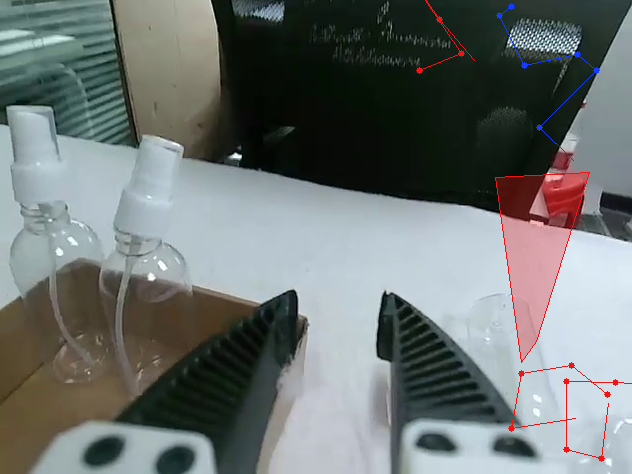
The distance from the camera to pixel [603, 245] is 41.5 cm.
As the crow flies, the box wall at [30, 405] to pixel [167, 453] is 23.2 cm.
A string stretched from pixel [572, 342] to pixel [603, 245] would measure 15.1 cm.
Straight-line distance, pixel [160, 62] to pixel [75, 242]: 99.3 cm.
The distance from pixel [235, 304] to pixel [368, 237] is 17.9 cm.
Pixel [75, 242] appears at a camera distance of 23.5 cm.
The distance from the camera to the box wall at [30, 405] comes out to 25.2 cm.
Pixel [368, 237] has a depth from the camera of 40.7 cm.
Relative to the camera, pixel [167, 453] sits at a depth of 7.3 cm.
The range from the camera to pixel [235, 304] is 26.1 cm.
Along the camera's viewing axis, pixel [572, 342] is 31.2 cm out.
